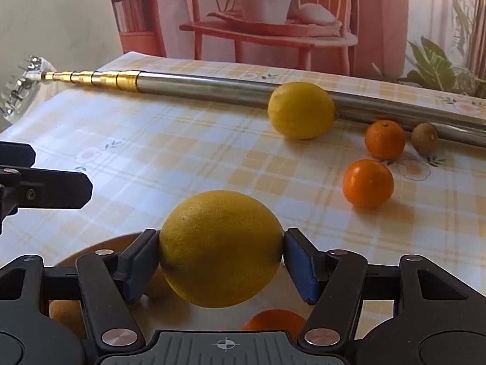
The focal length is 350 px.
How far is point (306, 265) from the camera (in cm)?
10.2
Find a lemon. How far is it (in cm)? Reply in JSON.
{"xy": [220, 242], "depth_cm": 12.2}
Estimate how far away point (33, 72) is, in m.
0.59
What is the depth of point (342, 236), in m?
0.23
